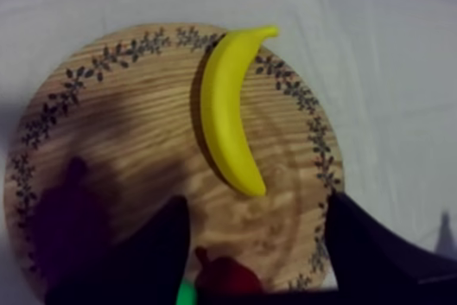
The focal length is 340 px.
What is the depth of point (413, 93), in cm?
41.3
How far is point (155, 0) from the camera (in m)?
0.292
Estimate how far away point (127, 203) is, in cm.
27.0
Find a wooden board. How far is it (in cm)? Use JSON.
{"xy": [111, 113], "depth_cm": 26.7}
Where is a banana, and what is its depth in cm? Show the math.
Location: (234, 51)
Endpoints: (229, 184), (242, 29)
Apparent size = √((242 − 229)² + (184 − 29)²) = 156 px
True size ≈ 13.8 cm
Depth = focal length × true size ÷ apparent size = 340 × 13.8 ÷ 156 = 30.1 cm
